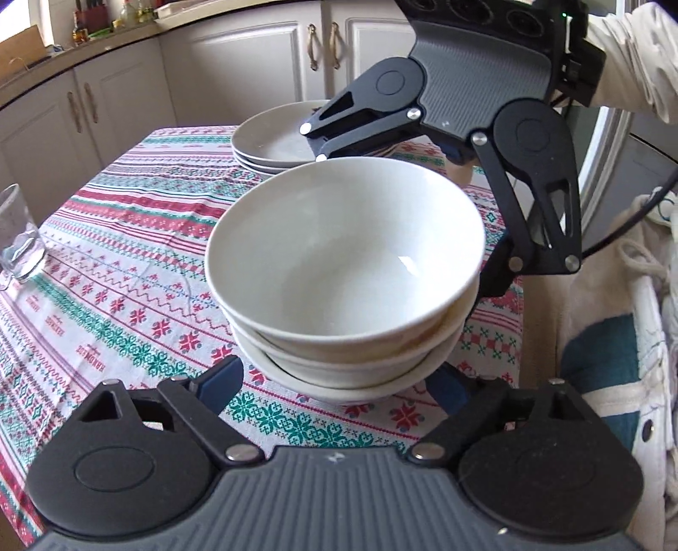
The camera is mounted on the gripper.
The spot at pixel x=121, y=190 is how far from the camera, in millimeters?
Estimated at 335 millimeters.
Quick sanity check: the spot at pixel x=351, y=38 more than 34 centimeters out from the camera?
Yes.
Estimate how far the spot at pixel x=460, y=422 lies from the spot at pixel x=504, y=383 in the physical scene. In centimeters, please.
Around 3.5 centimeters.
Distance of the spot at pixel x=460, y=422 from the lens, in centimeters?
7.0 centimeters.
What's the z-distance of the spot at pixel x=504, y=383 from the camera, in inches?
About 3.7 inches from the camera.
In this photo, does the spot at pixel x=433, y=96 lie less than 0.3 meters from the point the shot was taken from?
Yes.
